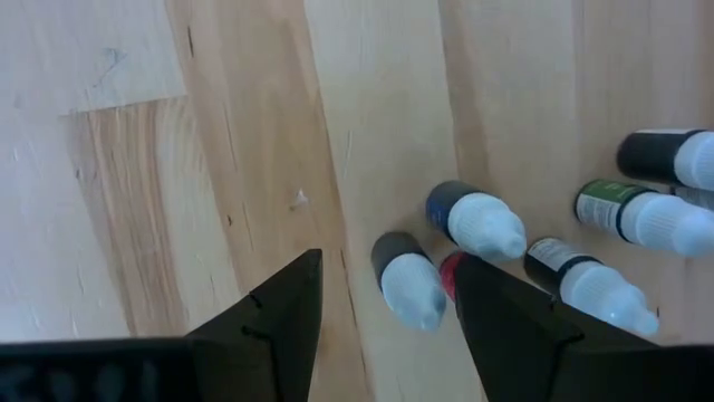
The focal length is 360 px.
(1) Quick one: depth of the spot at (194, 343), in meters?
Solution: 0.035 m
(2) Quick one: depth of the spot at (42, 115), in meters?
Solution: 0.114 m
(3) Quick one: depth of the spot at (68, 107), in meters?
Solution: 0.114 m
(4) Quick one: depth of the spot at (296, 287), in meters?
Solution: 0.078 m
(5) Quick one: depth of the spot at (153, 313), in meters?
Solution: 0.132 m
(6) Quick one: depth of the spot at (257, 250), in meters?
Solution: 0.130 m
